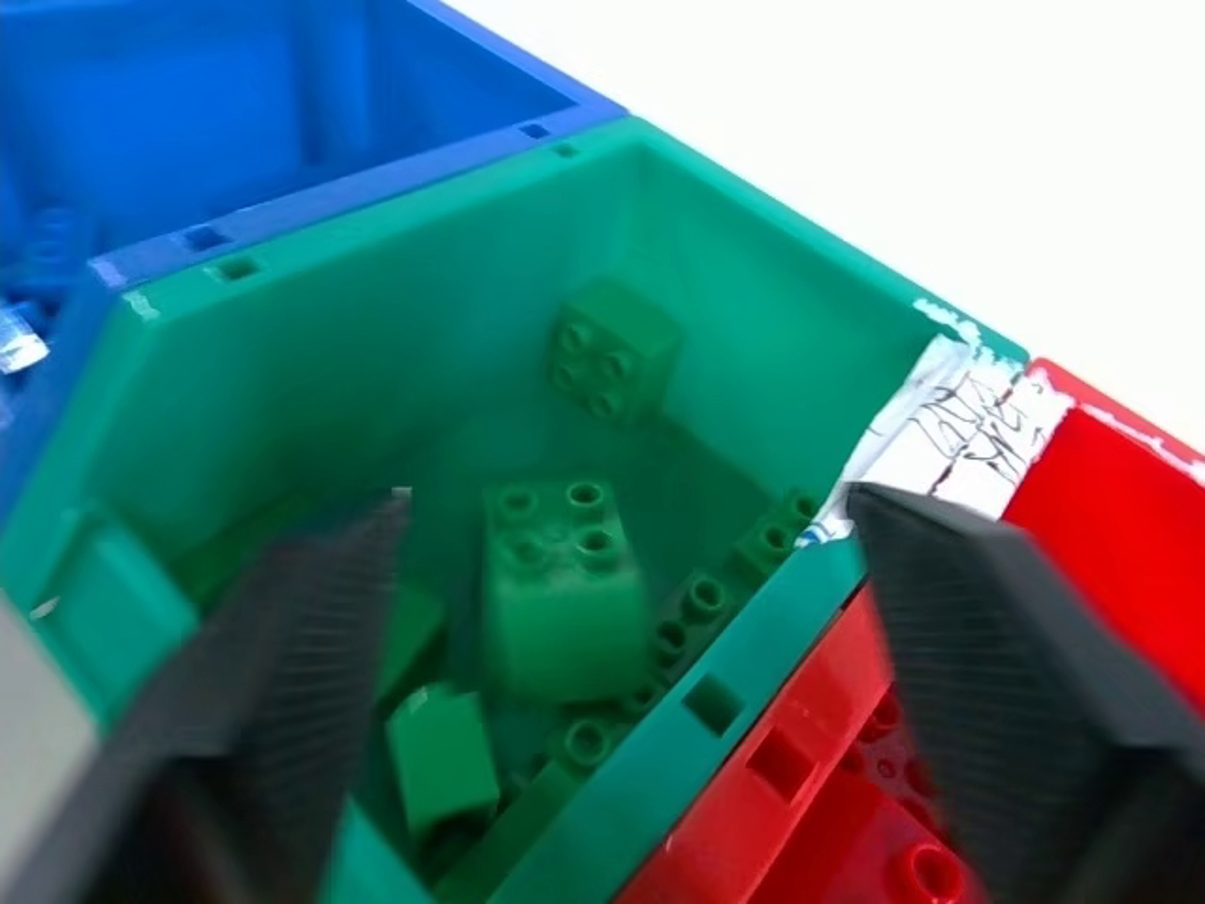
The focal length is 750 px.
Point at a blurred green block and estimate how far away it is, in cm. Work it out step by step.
Location: (563, 582)
Endpoints: (559, 480), (570, 702)
Size in the image = sqrt((570 - 559)^2 + (702 - 480)^2) = 222 px
True size: about 5.1 cm
Depth = focal length * true size / size in the image = 750 * 5.1 / 222 = 17.2 cm
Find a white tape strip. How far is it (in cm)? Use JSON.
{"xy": [953, 422], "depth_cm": 15.3}
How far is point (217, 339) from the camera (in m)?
0.13
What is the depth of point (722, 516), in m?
0.21
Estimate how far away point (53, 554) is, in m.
0.13
